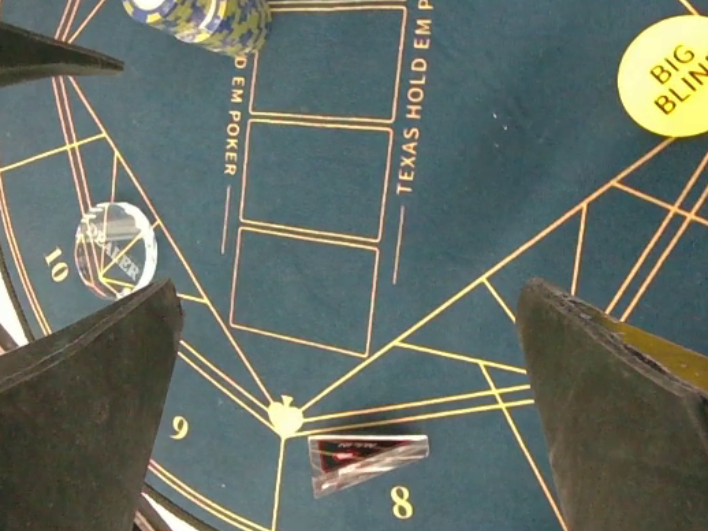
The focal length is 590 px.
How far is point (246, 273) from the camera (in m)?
0.35
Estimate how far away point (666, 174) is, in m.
0.26
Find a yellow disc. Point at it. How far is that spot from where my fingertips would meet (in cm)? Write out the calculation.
Where the fingertips would meet: pixel (346, 291), depth ≈ 14.9 cm
Yellow disc: pixel (684, 69), depth ≈ 25.0 cm
Ahead = object depth - fingertip depth = 25.0 - 14.9 = 10.1 cm
Right of the fingertips ≈ 14.3 cm
Down from the fingertips ≈ -8.2 cm
Straight-line distance = sqrt(ahead^2 + right^2 + down^2) = sqrt(10.1^2 + 14.3^2 + (-8.2)^2) = 19.3 cm
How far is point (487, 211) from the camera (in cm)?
29.1
